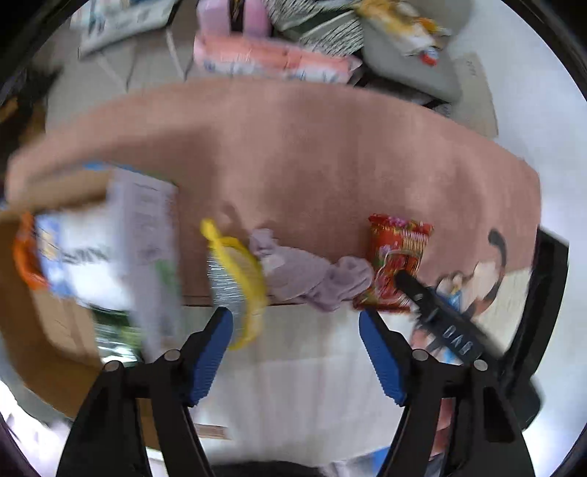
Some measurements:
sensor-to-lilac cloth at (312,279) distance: 223 millimeters
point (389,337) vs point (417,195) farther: point (417,195)
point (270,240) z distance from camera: 226 millimeters
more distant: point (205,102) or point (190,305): point (190,305)
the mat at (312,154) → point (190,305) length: 207 millimeters
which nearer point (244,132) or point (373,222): point (244,132)
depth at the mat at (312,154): 216 millimeters
